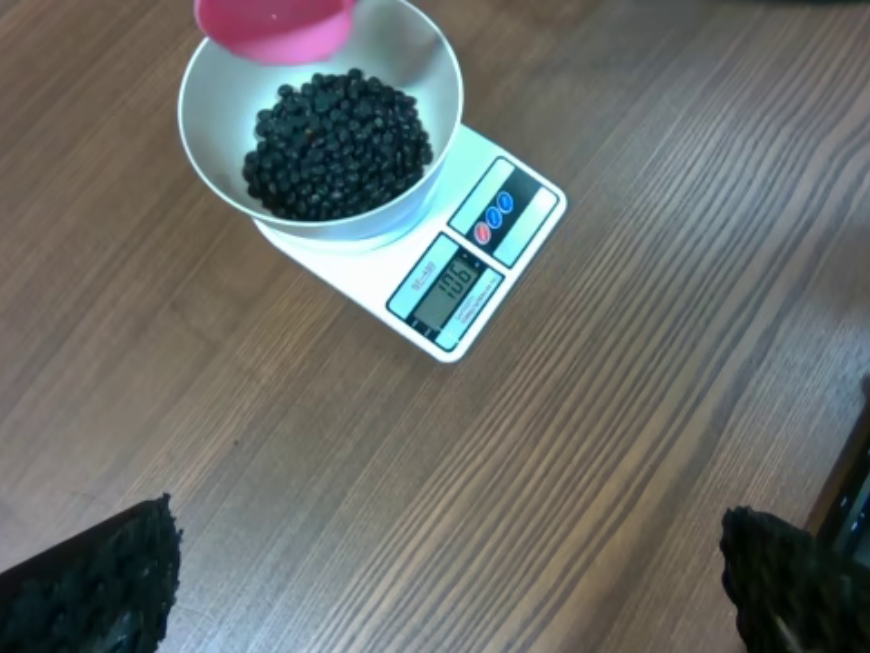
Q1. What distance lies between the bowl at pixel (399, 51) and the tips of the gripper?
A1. 37.1cm

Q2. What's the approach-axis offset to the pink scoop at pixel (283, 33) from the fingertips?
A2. 26.3cm

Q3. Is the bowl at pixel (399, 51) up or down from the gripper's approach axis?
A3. up

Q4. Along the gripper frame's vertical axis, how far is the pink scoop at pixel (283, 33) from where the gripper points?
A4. up by 7.6cm

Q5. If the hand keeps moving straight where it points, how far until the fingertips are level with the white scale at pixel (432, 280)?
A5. 30.5cm

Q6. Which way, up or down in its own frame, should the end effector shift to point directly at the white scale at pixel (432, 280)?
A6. down

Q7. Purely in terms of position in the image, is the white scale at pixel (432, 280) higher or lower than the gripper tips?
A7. higher

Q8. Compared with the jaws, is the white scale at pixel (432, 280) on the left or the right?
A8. left

